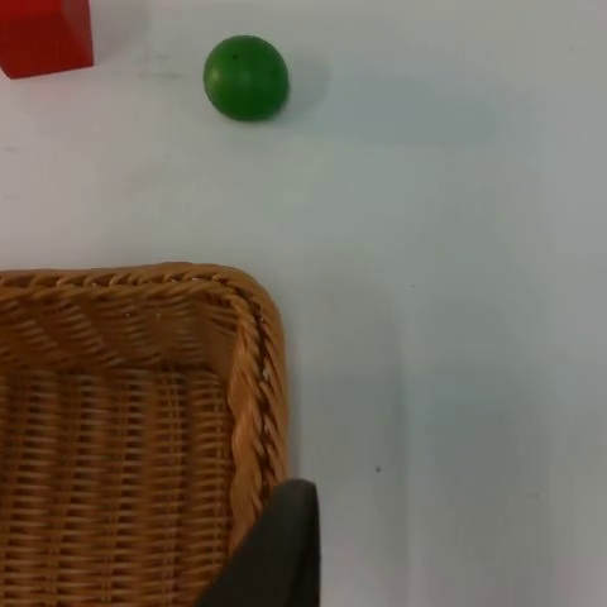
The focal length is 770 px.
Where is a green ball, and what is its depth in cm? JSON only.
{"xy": [247, 77], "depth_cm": 40.2}
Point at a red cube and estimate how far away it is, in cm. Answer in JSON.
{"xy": [30, 36], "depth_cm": 41.5}
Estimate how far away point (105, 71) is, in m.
0.447
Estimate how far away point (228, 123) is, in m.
0.432
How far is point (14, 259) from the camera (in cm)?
40.8
